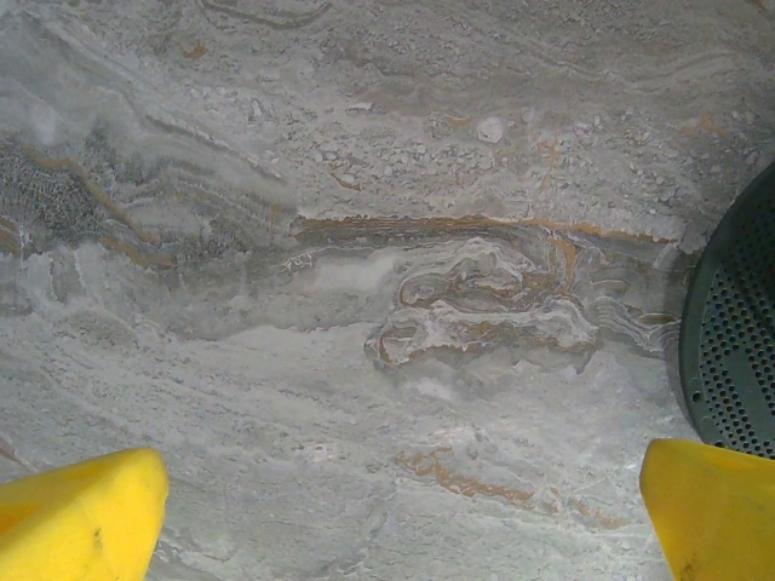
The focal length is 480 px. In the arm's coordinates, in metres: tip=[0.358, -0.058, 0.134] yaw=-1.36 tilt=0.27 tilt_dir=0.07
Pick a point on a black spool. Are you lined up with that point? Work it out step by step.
Black spool: pixel (734, 351)
Going straight down, the gripper lands at: (389, 321)
Offset right in the image ≈ 0.159 m
Offset up in the image ≈ -0.018 m
Image right, in the arm's axes = (cos(yaw), sin(yaw)) = (cos(-1.36), sin(-1.36)) = (0.209, -0.978)
Image up, in the arm's axes = (-sin(yaw), cos(yaw)) = (0.978, 0.209)
Move = offset right × image right + offset up × image up = 0.159 × (0.209, -0.978) + (-0.018) × (0.978, 0.209) = (0.016, -0.159) m
Goal = tip + move = (0.358, -0.058) + (0.016, -0.159) = (0.374, -0.217) m
Distance to move = √(0.016² + (-0.159)²) = 0.160 m
Lined up (within 0.02 m)? 0.160 ≥ 0.02, so no
